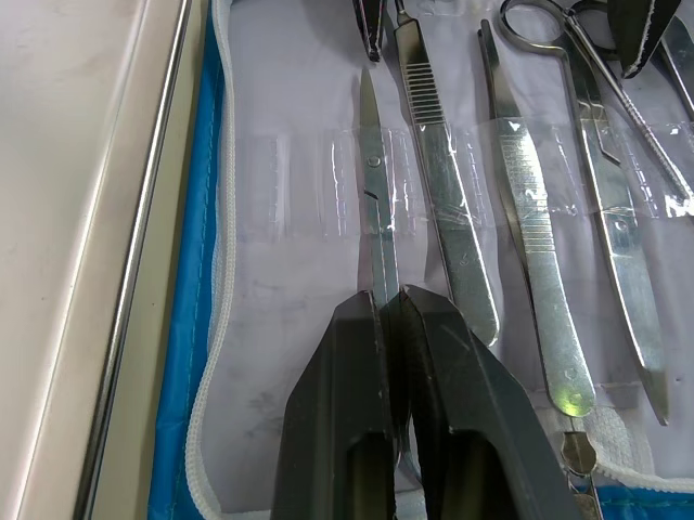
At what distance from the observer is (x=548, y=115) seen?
0.126 metres

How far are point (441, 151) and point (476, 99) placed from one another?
0.025 meters

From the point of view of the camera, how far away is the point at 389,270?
10.4 centimetres

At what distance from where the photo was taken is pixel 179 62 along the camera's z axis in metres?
0.133

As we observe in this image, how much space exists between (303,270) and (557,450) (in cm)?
7.0

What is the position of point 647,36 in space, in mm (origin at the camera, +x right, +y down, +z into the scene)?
(86, -64, 121)

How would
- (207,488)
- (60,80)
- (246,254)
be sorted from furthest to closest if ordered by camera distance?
(60,80)
(246,254)
(207,488)

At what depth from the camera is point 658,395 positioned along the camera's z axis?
0.096 meters

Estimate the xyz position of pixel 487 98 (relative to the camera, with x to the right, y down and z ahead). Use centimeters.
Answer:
(4.3, -5.0, 13.2)

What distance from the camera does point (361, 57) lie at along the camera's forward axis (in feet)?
0.439

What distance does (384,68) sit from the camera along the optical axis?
0.133 metres

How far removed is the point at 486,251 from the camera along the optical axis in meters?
0.110

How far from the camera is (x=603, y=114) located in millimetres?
126

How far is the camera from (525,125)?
0.124 meters

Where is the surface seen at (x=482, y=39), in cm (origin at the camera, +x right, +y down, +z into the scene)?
(4.4, -7.3, 14.0)

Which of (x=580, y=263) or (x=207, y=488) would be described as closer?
(x=207, y=488)

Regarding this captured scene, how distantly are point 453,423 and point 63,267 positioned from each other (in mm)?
103

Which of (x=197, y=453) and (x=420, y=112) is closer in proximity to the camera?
(x=197, y=453)

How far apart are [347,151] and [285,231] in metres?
0.030

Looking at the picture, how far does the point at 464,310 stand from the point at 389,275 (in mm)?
19

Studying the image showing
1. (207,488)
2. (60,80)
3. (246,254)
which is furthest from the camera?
(60,80)

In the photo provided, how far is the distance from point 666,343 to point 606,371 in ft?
0.054

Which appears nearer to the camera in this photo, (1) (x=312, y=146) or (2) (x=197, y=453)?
(2) (x=197, y=453)
